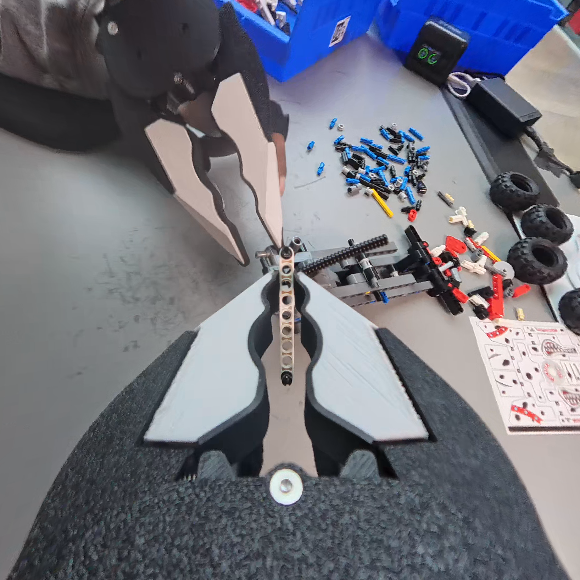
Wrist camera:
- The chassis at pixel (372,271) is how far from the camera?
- 21.6 cm
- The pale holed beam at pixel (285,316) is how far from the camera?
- 14.6 cm
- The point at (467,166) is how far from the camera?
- 40.7 cm
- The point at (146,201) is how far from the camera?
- 25.6 cm
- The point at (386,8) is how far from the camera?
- 48.4 cm
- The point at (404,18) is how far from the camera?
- 47.4 cm
